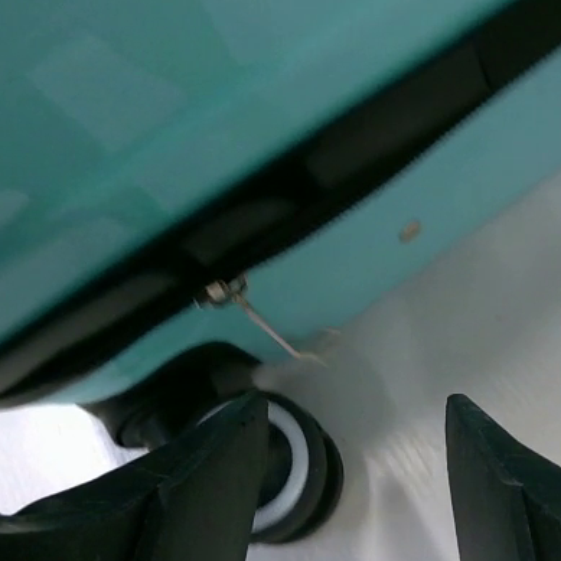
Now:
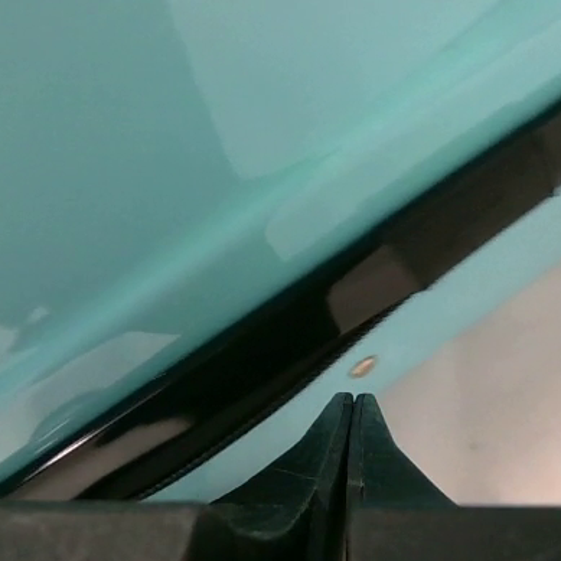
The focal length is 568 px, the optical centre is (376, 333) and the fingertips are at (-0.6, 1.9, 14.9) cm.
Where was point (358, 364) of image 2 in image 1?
[407, 223]
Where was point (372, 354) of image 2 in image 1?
[418, 217]
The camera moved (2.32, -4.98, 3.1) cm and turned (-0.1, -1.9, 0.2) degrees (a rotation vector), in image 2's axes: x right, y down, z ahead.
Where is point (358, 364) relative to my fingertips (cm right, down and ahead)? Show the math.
Same point in image 1: (407, 223)
Lens distortion: small
With the camera's turn undone = (407, 223) rotated by (0.1, 1.9, -0.2) degrees = (426, 222)
Shift in y = 222 - 364 = -142 px
Pixels from centre = 222 - 333 = -111 px
Depth = (focal length * move down - pixels from centre * move ahead) / shift = (568 * (-4.98) - (-111) * 3.1) / (-142) = (-2828.64 - (-344.1)) / (-142) = -2484.54 / (-142) = 17.5 cm
Right of the camera = (x - centre x) * depth / focal length = (358 - 376) * 17.5 / 568 = -0.6 cm
Down from the camera = (y - centre y) * depth / focal length = (364 - 333) * 17.5 / 568 = 1.0 cm
Offset = (right, down, depth) - fingertips = (-0.6, 1.0, 17.5) - (-0.6, 1.9, 14.9) = (0.0, -0.9, 2.6) cm
Between the fingers? no
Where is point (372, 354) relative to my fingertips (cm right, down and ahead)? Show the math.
Same point in image 1: (418, 217)
Lens distortion: small
With the camera's turn undone = (418, 217) rotated by (0.1, 1.9, -0.2) degrees = (437, 215)
Shift in y = 215 - 354 = -139 px
Pixels from centre = 215 - 333 = -118 px
Depth = (focal length * move down - pixels from centre * move ahead) / shift = (568 * (-4.98) - (-118) * 3.1) / (-139) = (-2828.64 - (-365.8)) / (-139) = -2462.84 / (-139) = 17.7 cm
Right of the camera = (x - centre x) * depth / focal length = (372 - 376) * 17.7 / 568 = -0.1 cm
Down from the camera = (y - centre y) * depth / focal length = (354 - 333) * 17.7 / 568 = 0.7 cm
Offset = (right, down, depth) - fingertips = (-0.1, 0.7, 17.7) - (-0.6, 1.9, 14.9) = (0.5, -1.2, 2.8) cm
Between the fingers? no
